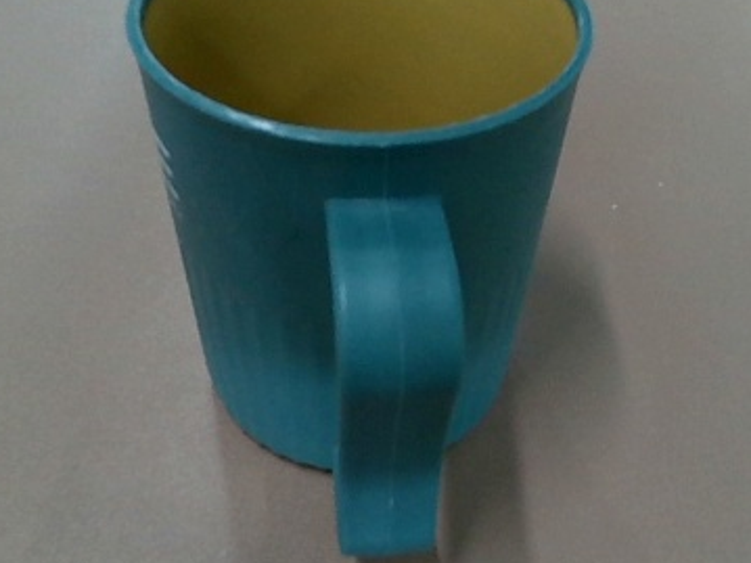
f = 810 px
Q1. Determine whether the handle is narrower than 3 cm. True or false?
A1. true

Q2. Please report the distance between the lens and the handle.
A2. The photo places the handle at a depth of 11.5 cm.

